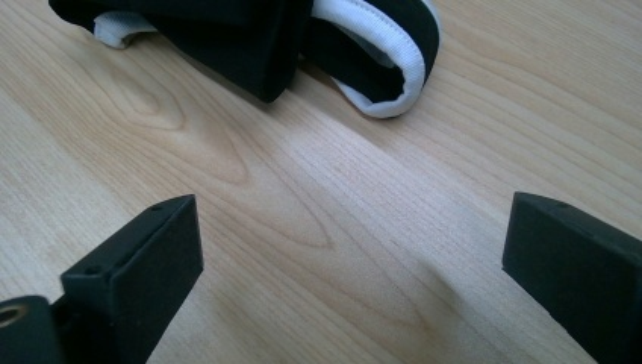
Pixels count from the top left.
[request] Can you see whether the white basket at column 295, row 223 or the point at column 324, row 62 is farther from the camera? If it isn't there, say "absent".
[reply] absent
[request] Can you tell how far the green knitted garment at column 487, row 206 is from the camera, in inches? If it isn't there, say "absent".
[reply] absent
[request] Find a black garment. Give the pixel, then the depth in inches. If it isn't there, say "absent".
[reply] column 250, row 38, 4.4 inches
